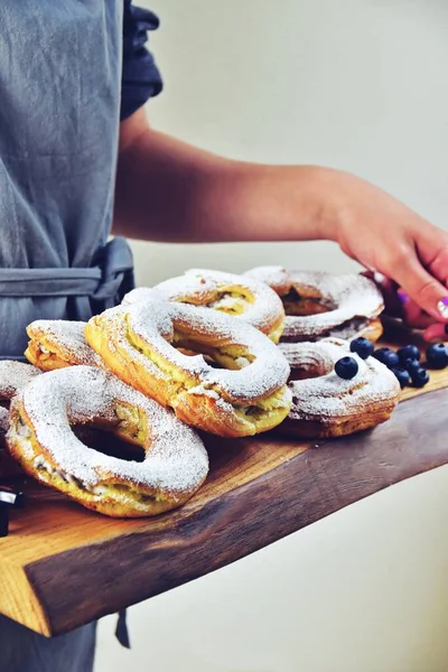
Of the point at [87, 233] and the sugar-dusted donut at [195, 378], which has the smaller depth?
It's the sugar-dusted donut at [195, 378].
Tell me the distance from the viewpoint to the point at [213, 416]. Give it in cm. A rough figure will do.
Approximately 58 centimetres.
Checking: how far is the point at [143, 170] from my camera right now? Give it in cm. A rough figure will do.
87 centimetres or so.
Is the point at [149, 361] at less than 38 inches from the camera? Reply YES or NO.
YES
